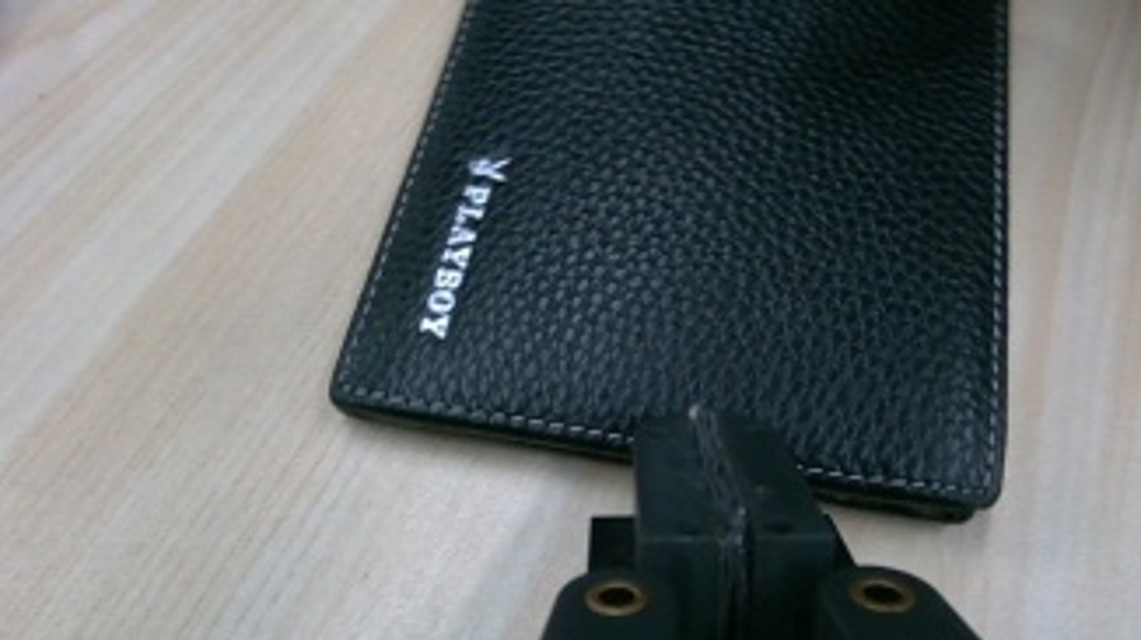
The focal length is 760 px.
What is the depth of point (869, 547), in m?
0.124
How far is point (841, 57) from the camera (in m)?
0.160
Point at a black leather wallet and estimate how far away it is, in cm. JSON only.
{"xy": [698, 218], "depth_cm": 14.4}
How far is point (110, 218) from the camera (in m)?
0.143
